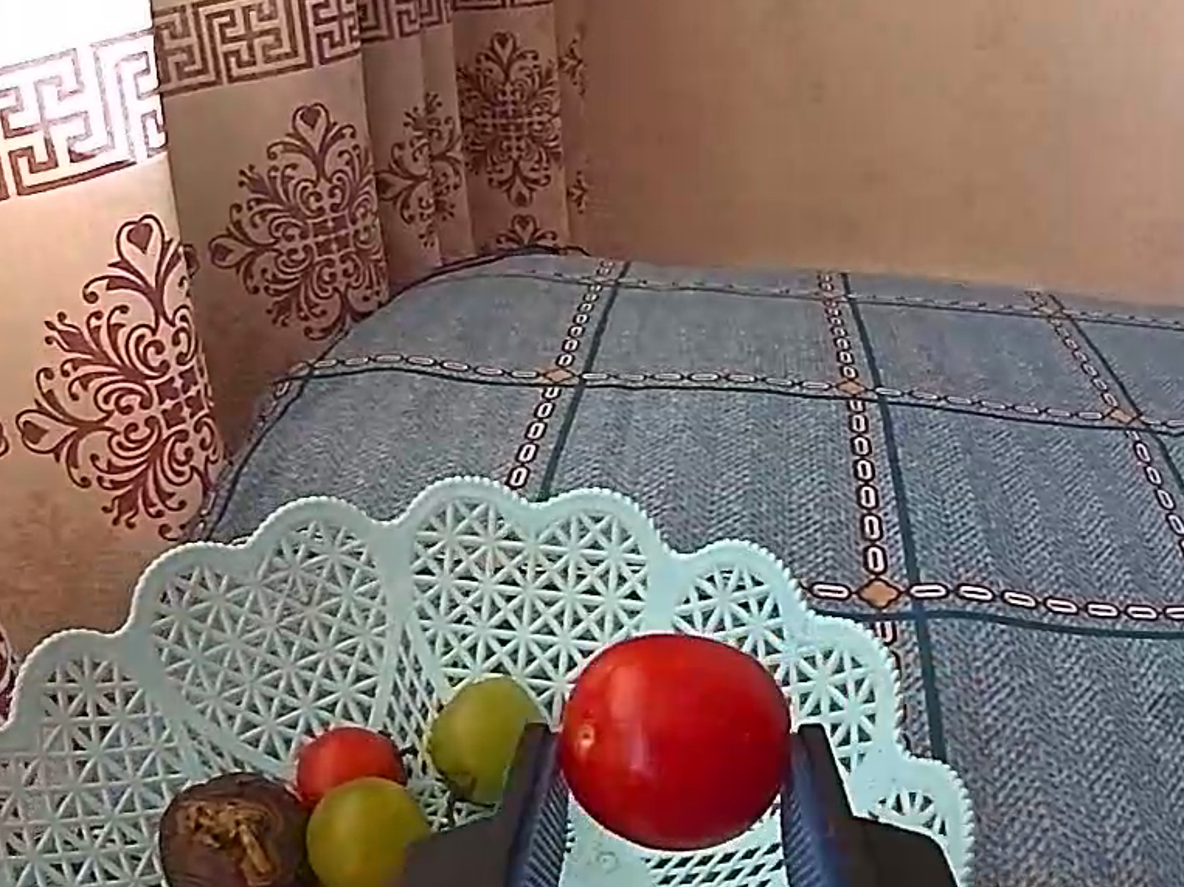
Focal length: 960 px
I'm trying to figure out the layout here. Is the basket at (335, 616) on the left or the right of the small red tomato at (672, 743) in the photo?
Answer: Left.
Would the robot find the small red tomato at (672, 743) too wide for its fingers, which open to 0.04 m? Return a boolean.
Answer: False
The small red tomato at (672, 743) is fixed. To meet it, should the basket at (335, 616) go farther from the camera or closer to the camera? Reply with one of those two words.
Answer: Closer.
